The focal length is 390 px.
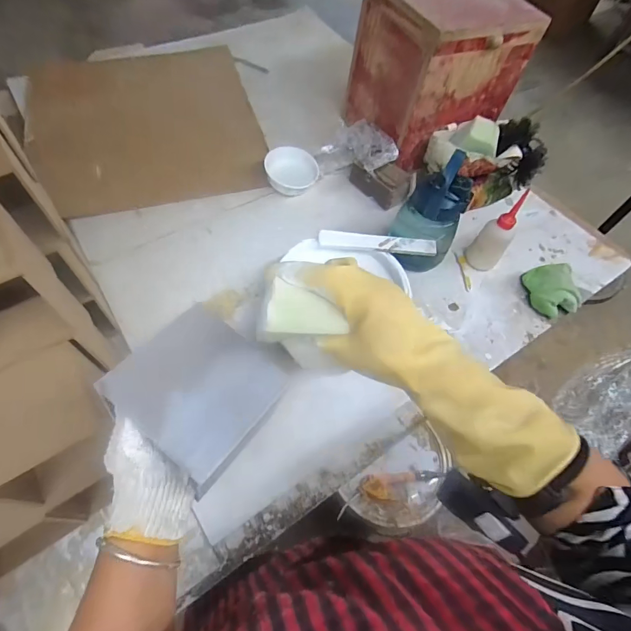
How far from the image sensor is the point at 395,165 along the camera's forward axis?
0.860 meters

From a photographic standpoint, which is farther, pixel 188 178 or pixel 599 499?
pixel 188 178

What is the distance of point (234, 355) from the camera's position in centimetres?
32.2

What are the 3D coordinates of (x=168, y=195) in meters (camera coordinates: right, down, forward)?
(-0.325, -0.265, 0.853)

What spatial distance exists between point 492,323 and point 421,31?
529 millimetres

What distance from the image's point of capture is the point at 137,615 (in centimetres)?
26.5

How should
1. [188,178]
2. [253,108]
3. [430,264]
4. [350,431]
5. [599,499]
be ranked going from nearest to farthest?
[599,499], [350,431], [430,264], [188,178], [253,108]

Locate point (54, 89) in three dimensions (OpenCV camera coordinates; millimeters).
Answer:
(-671, -582, 983)

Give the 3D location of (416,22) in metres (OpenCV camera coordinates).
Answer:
(0.176, -0.512, 0.682)

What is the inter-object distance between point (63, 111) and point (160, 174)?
0.324 metres

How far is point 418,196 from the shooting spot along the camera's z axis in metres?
0.669

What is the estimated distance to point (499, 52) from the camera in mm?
719

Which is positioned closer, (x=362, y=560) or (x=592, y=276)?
(x=362, y=560)

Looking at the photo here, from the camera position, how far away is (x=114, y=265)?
726mm

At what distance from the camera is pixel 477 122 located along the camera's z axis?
2.567ft

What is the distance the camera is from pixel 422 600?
221mm

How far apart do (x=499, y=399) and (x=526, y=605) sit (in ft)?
0.441

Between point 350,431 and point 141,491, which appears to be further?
point 350,431

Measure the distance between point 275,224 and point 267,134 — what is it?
0.275m

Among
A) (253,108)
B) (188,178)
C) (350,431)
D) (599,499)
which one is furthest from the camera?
(253,108)

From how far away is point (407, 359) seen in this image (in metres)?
0.305

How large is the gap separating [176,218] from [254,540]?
603 millimetres

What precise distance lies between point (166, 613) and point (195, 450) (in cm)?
11.9
